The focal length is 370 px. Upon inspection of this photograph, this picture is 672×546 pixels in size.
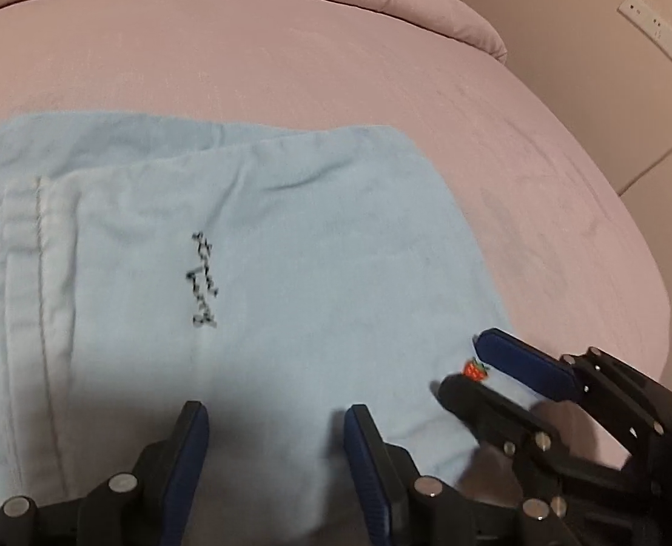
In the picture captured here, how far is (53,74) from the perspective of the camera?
0.506ft

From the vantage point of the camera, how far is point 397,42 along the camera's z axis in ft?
1.364

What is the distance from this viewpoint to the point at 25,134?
4.76 inches

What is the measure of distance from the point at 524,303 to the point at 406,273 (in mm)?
91

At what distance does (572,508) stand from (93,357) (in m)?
0.170

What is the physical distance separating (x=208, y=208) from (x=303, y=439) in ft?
0.309

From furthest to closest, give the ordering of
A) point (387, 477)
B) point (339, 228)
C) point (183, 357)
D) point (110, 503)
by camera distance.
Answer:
point (339, 228) → point (183, 357) → point (387, 477) → point (110, 503)

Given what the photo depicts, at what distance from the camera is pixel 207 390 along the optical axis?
109 mm

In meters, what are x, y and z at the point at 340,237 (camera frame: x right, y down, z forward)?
(0.002, -0.016, 0.164)

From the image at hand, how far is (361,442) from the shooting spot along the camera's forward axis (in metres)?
0.093

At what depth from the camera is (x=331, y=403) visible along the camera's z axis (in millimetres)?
125

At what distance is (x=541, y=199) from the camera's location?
315mm

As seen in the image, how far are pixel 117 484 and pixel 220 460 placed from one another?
0.043 m

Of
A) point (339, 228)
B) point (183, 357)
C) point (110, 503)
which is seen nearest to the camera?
point (110, 503)

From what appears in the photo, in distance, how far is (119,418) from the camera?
92mm

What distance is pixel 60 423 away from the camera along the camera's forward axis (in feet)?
0.267

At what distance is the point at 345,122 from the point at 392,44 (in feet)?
0.875

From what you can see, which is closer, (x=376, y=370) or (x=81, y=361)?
(x=81, y=361)

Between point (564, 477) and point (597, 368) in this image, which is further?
point (597, 368)

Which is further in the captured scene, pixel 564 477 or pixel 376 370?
pixel 376 370

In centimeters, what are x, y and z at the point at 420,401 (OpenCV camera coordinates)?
(3.5, 5.0, 14.0)

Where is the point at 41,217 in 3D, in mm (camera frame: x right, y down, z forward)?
(-107, -25, 106)

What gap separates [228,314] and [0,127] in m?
0.153
